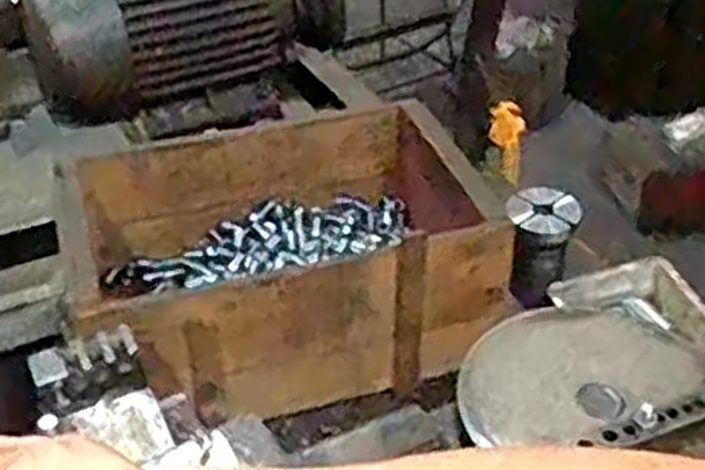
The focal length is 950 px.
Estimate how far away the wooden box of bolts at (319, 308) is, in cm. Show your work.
Opposite edges: (66, 302), (513, 226)
Actual span ≈ 41.4 cm
Span in pixels = sqrt((513 - 66)^2 + (302 - 226)^2) = 453 px
Distance from the camera = focal length * actual span / span in pixels = 950 * 41.4 / 453 = 86.8 cm
